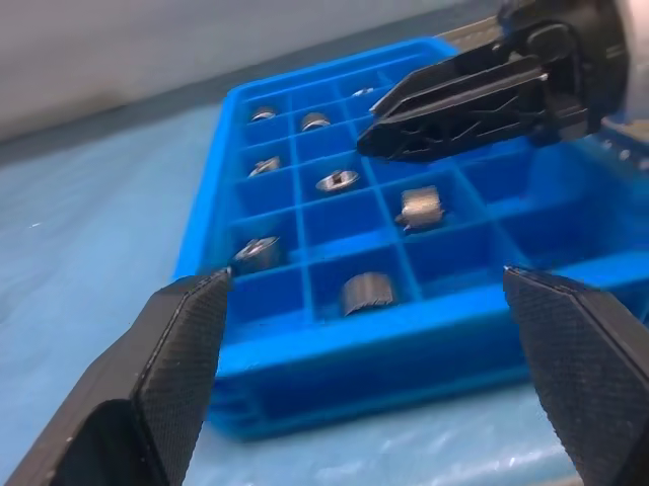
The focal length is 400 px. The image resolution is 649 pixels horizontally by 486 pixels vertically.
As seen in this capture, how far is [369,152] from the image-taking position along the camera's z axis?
7.22 inches

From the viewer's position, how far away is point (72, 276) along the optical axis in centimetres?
33.8

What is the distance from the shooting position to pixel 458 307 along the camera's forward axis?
5.64 inches

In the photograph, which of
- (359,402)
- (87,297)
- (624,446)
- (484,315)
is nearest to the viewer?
(624,446)

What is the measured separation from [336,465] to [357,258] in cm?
9.9

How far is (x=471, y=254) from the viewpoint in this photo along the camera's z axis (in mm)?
218

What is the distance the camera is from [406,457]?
164 mm

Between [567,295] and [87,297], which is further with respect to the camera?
[87,297]

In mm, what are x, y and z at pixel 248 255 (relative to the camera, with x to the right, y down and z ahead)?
(-47, 5, 248)

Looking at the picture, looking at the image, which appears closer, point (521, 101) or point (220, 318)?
point (220, 318)

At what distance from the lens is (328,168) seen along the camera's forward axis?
0.996 ft

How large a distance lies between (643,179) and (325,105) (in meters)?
0.28

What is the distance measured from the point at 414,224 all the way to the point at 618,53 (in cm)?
12.6

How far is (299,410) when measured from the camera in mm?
170

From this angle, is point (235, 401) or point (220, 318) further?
point (235, 401)

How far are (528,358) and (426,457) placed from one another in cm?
9.3

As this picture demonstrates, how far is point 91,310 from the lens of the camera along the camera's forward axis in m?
0.30

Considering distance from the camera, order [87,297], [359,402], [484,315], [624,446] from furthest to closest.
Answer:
[87,297] → [359,402] → [484,315] → [624,446]

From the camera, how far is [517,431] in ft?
0.53

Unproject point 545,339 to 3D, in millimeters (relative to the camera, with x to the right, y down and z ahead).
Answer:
(48, 20, 85)

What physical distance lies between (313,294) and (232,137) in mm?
201

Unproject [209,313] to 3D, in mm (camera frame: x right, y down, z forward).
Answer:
(-25, 15, 87)

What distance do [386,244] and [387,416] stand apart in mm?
85
